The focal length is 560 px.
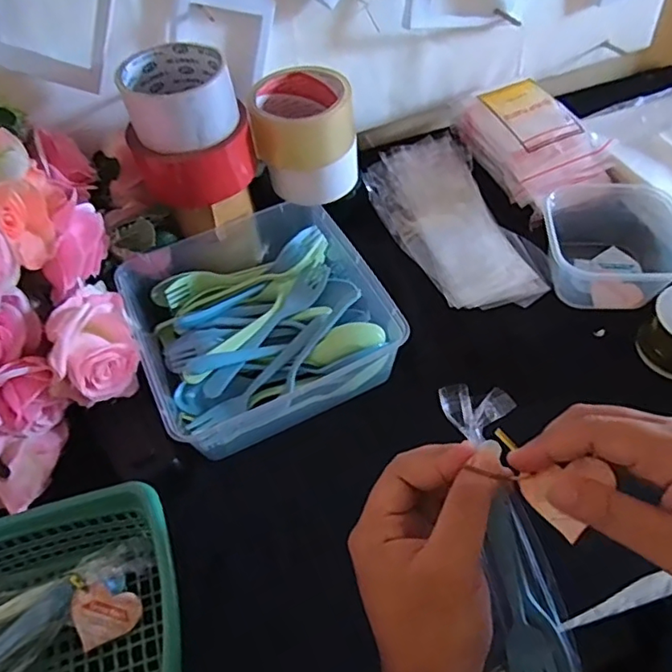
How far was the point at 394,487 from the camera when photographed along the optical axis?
0.973ft

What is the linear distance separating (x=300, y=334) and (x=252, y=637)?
0.244m

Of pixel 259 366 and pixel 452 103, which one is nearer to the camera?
pixel 259 366

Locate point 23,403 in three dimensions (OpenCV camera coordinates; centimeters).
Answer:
(-24.0, 5.2, 43.2)

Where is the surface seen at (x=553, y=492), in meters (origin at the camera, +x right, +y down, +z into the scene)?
(0.105, 0.076, 0.271)

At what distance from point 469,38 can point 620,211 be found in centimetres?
24.6

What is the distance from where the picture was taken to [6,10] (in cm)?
44.8

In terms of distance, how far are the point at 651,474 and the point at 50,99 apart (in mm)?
562

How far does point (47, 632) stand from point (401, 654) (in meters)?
0.247

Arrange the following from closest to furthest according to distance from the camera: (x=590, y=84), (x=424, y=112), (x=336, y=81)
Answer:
1. (x=336, y=81)
2. (x=424, y=112)
3. (x=590, y=84)

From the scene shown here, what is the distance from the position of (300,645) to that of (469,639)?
0.778 ft

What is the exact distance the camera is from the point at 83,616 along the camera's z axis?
0.371 m

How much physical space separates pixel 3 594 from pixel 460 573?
34.0 centimetres

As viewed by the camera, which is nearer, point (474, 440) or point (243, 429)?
point (474, 440)

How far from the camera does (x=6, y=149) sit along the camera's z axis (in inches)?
15.31

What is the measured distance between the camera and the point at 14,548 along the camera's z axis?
1.296 ft

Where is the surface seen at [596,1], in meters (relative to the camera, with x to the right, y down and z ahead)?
(0.293, -0.376, 0.631)

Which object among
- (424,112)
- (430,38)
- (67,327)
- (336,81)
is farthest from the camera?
(424,112)

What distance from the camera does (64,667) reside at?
373 millimetres

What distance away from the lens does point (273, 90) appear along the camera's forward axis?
529 mm

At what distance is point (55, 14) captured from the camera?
46.8cm

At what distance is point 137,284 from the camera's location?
52.7cm

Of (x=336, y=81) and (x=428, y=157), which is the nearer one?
(x=336, y=81)
